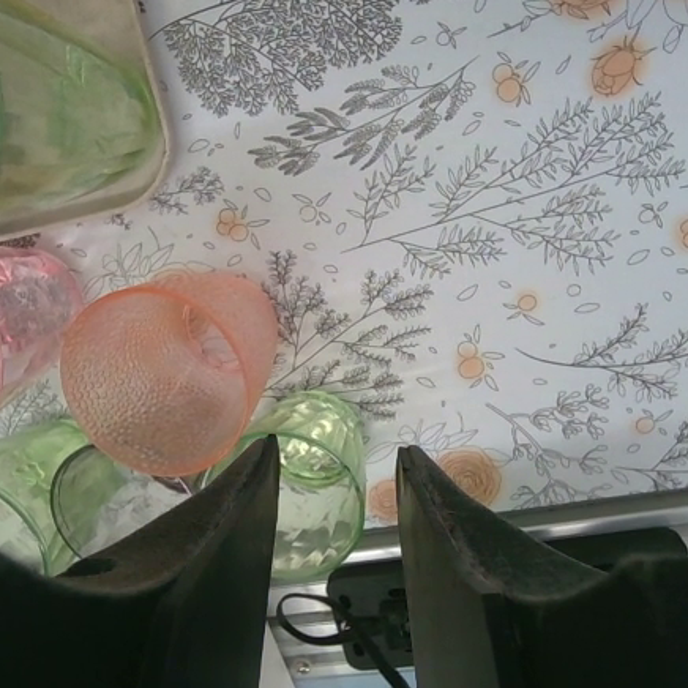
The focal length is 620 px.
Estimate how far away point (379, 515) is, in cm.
35.6
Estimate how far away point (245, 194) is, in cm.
30.6
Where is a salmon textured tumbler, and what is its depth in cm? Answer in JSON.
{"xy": [168, 358], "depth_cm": 31.1}
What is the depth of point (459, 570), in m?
0.073
